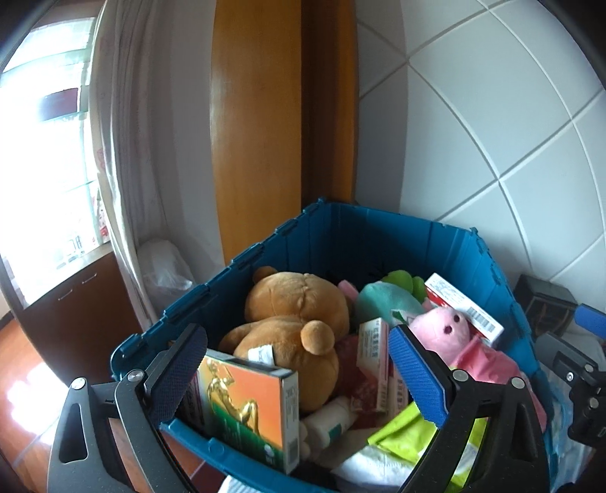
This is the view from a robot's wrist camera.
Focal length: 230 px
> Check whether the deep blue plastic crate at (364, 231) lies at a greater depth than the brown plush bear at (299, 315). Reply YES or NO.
YES.
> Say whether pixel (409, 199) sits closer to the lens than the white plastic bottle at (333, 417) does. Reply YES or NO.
NO.
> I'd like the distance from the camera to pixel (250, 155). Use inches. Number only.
22.9
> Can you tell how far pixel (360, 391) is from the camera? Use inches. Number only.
7.5
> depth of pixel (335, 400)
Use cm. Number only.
18.7
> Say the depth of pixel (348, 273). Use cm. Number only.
63.7
